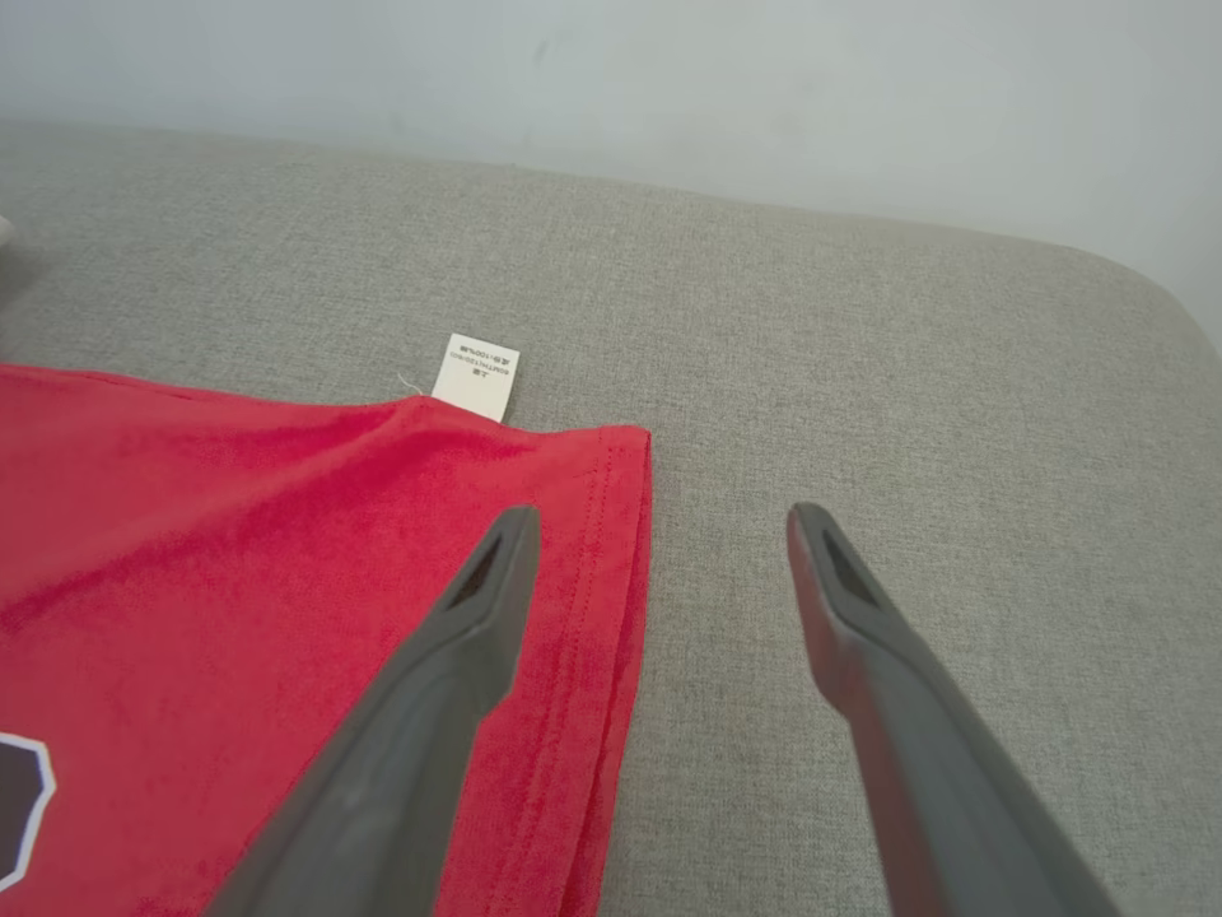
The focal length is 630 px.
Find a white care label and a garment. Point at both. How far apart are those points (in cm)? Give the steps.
White care label: pixel (477, 364), depth ≈ 23.1 cm
Garment: pixel (167, 555), depth ≈ 18.2 cm
Gap across the image ≈ 10.1 cm
Depth gap = 23.1 − 18.2 = 4.9 cm
Distance = √(gap across the image² + depth gap²) = √(10.1² + 4.9²) = 11.2 cm
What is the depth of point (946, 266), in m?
0.34
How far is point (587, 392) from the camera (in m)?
0.24
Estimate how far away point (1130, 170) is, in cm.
44.0
